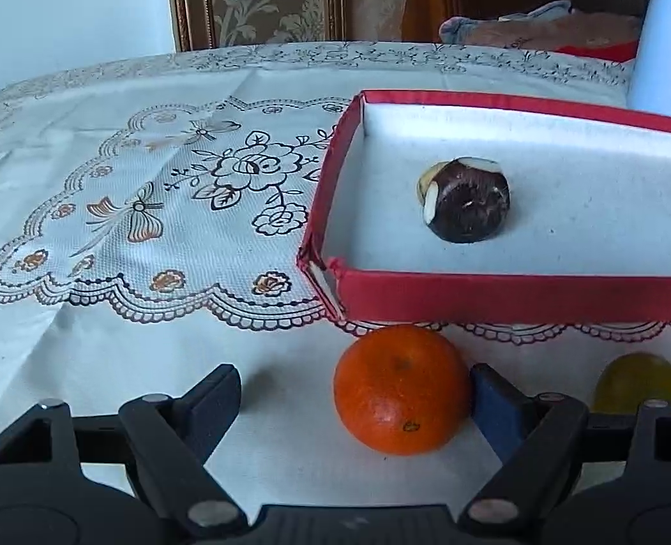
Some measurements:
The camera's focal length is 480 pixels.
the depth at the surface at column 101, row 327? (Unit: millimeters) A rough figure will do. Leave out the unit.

197

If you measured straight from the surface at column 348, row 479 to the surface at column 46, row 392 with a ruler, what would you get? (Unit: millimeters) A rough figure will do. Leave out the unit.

125

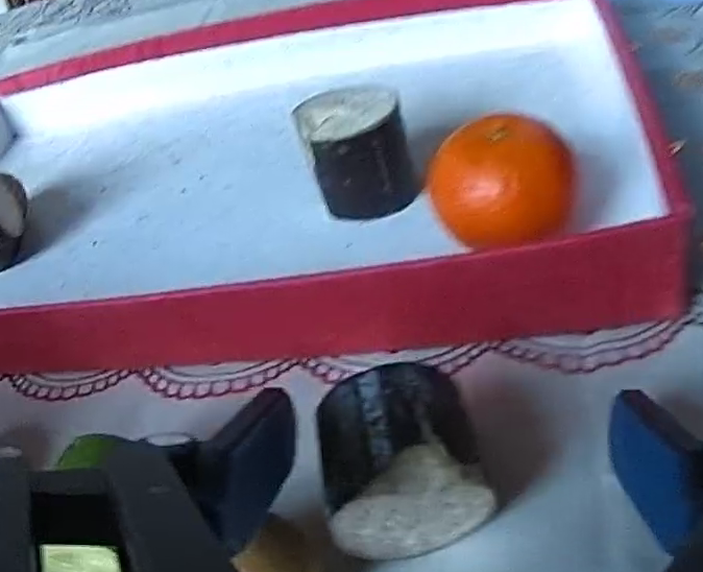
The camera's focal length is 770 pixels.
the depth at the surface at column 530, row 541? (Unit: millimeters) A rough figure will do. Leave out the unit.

152

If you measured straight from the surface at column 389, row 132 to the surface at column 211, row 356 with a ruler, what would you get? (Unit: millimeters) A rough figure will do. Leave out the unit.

86

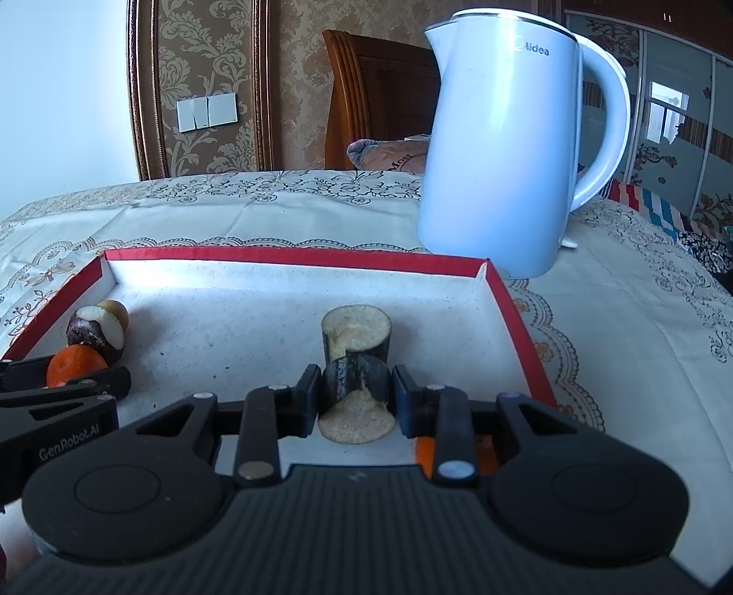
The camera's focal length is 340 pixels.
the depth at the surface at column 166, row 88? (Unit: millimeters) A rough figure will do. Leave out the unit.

682

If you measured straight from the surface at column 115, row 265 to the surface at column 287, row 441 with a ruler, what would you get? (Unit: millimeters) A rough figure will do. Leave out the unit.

216

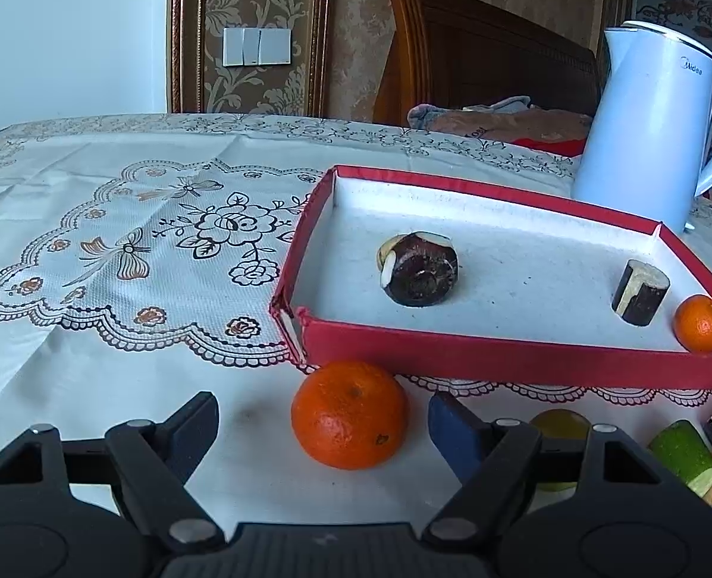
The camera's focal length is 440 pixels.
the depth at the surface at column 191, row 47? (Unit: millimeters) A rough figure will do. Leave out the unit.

788

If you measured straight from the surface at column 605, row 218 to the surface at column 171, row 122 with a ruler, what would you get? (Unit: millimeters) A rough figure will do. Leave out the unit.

570

